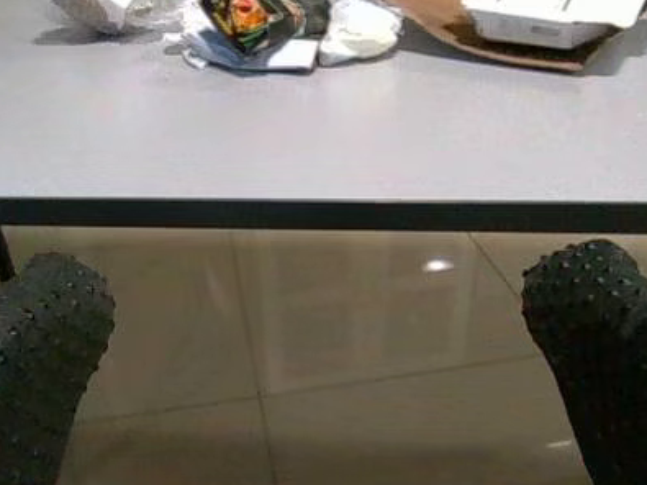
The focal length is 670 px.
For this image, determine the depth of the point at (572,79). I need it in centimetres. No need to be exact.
40 centimetres
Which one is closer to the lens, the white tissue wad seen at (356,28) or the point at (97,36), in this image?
the white tissue wad seen at (356,28)
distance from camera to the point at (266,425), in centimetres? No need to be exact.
105 centimetres
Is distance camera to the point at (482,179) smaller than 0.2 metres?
nope
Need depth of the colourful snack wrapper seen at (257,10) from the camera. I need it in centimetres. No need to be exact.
40 centimetres
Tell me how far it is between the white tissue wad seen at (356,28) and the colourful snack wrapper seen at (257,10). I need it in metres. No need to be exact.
0.07 metres
